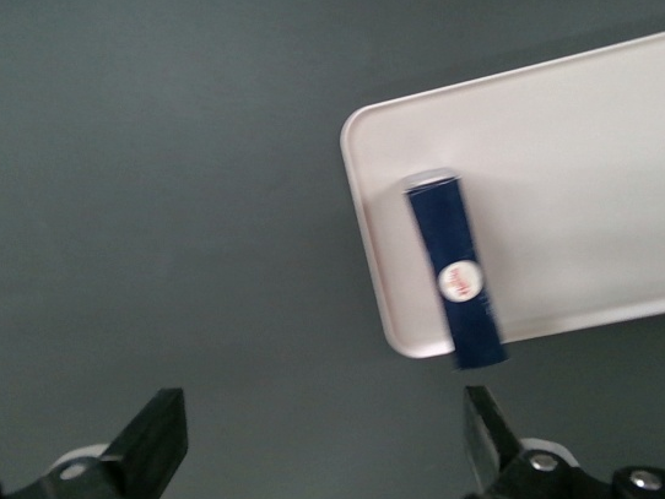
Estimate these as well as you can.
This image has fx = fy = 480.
Q1. Is the cookie box seen at (454, 269) sitting left or right of the fingertips? Return JSON.
A1. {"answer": "right"}

Q2. How much space is there between your fingertips and the pale pink tray seen at (598, 168), in millimeters? Return JSON.
A2. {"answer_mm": 377}

Q3. What distance is the cookie box seen at (454, 269) from the camera at, in millimeters? Return JSON.
A3. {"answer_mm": 383}

